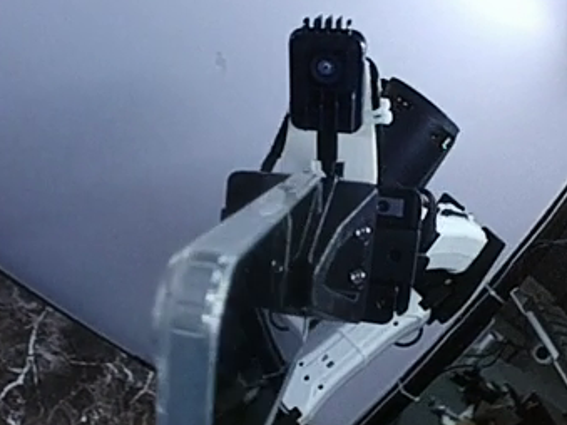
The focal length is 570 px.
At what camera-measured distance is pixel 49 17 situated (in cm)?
66.9

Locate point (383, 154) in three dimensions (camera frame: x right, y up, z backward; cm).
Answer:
(6.2, 3.5, -34.8)

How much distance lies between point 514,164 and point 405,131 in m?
0.488

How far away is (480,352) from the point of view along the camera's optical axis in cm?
83.7

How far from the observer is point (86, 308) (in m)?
0.794

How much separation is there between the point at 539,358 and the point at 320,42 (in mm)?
825

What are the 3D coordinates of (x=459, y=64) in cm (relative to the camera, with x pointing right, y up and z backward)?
(23.4, 19.1, -71.7)

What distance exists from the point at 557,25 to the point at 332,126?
1.961 feet

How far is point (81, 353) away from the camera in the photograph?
2.238ft

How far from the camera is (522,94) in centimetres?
73.3

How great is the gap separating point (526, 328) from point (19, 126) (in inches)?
30.82

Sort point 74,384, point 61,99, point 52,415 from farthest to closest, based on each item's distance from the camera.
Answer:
point 61,99, point 74,384, point 52,415

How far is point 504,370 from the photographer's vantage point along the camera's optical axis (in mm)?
4506

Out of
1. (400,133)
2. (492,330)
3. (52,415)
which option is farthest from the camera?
(492,330)

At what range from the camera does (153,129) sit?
2.371 ft

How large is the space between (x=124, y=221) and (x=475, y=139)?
19.30 inches

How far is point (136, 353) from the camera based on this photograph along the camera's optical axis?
79.7 cm

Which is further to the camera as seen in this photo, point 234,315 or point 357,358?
point 357,358

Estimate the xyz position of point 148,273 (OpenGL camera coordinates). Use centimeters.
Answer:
(-18.8, -8.6, -78.3)

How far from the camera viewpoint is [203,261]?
0.104 meters

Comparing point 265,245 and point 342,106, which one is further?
point 342,106

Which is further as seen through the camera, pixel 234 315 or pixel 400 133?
pixel 400 133

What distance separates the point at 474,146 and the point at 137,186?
45.7cm
